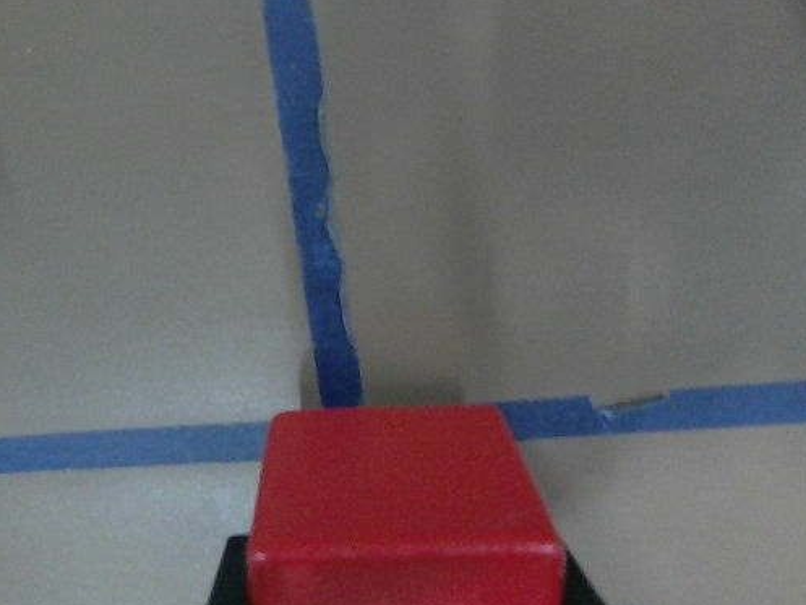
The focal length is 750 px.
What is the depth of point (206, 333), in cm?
17.1
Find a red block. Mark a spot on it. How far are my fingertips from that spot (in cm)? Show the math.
Where the fingertips would meet: pixel (391, 573), depth ≈ 16.0 cm
Red block: pixel (409, 560), depth ≈ 11.6 cm
Forward = object depth - fingertip depth = 11.6 - 16.0 = -4.4 cm
Right of the fingertips ≈ 0.0 cm
Down from the fingertips ≈ -1.8 cm
Total distance = √(forward² + right² + down²) = √((-4.4)² + 0.0² + (-1.8)²) = 4.8 cm
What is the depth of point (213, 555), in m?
0.189
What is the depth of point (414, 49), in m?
0.147
